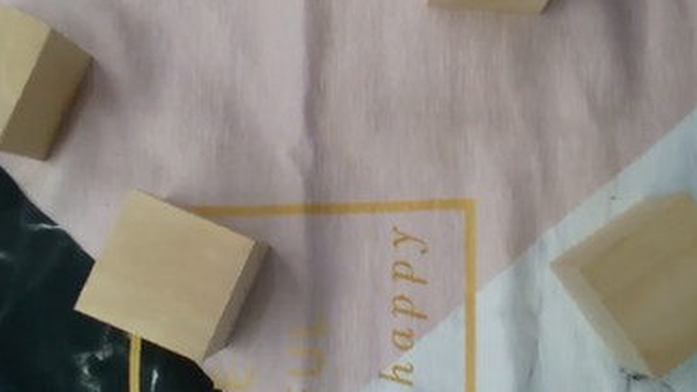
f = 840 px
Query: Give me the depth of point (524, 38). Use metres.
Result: About 0.432 m from the camera.
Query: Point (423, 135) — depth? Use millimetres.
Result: Somewhere near 431 mm.
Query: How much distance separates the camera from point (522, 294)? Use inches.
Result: Its depth is about 16.7 in.
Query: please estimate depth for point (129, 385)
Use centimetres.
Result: Its depth is about 42.5 cm.
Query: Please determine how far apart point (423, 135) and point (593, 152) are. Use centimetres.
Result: Just about 8.7 cm.
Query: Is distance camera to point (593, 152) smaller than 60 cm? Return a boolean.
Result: True
